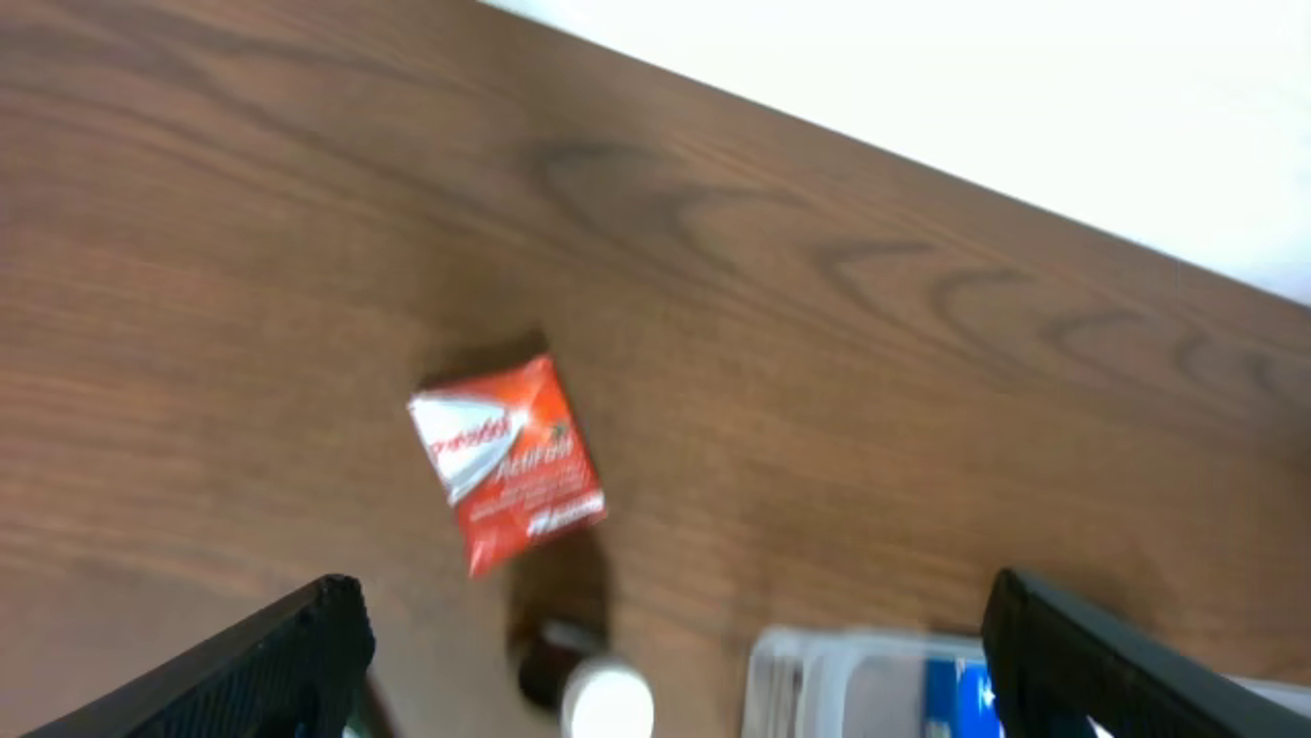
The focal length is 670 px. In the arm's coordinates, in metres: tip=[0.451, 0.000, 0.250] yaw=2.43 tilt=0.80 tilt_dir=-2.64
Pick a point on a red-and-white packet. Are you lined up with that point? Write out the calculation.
Red-and-white packet: pixel (494, 421)
Going straight down, the gripper lands at: (485, 574)
Error right in the image ≈ -0.002 m
Error up in the image ≈ 0.070 m
Image right, in the arm's axes = (cos(yaw), sin(yaw)) = (cos(2.43), sin(2.43)) = (-0.757, 0.653)
Image up, in the arm's axes = (-sin(yaw), cos(yaw)) = (-0.653, -0.757)
Move = error right × image right + error up × image up = -0.002 × (-0.757, 0.653) + 0.070 × (-0.653, -0.757) = (-0.044, -0.054) m
Target = tip + move = (0.451, 0.000) + (-0.044, -0.054) = (0.407, -0.054) m
Length of the move = √((-0.044)² + (-0.054)²) = 0.070 m
Lined up (within 0.02 m)? 0.070 ≥ 0.02, so no
